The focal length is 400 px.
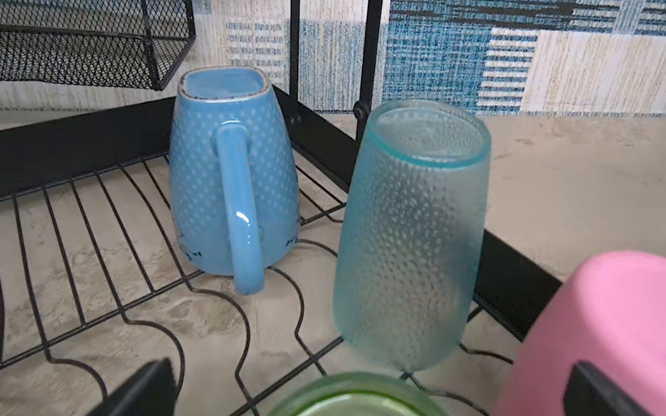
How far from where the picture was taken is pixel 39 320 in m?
0.244

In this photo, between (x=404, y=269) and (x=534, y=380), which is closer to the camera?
(x=534, y=380)

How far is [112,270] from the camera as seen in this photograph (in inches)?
10.94

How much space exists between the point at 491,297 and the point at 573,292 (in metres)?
0.124

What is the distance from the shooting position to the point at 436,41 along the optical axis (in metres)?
0.493

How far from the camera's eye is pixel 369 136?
18.2 cm

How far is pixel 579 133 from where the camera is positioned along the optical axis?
1.591 feet

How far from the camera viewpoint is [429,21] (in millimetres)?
479

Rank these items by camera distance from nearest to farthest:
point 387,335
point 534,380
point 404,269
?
point 534,380
point 404,269
point 387,335

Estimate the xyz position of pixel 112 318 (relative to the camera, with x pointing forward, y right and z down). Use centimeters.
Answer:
(24.9, -12.2, 5.6)

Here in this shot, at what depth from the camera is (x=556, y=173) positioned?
0.409 metres

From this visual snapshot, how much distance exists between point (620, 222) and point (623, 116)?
318mm

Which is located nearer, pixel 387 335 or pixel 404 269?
pixel 404 269

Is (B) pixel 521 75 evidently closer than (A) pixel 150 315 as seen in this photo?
No

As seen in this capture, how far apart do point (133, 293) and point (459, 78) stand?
0.443 m

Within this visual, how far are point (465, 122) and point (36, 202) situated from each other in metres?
0.317

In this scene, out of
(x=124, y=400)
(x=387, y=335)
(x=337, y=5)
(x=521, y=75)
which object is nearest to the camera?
(x=124, y=400)

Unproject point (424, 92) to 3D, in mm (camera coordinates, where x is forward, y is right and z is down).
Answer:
(530, 125, -149)

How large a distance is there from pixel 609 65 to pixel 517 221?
0.352 meters

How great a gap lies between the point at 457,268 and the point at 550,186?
0.262m

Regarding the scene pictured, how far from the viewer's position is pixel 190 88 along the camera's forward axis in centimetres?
22.4

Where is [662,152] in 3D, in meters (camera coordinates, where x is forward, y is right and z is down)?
(0.461, 0.411, -0.064)

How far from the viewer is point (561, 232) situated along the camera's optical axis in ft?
1.111
